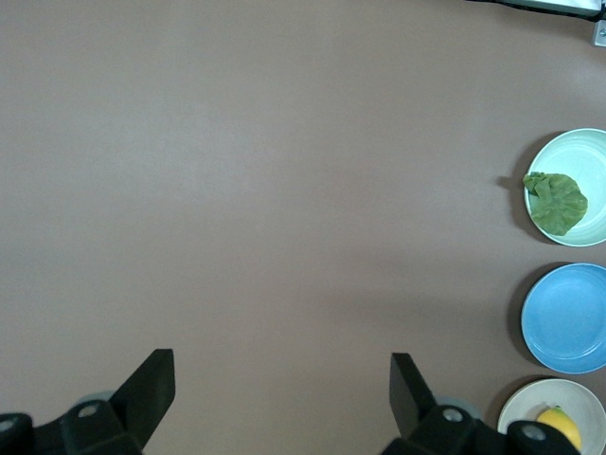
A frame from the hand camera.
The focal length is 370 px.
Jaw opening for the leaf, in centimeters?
9.3 cm
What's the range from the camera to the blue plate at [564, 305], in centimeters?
64.7 cm
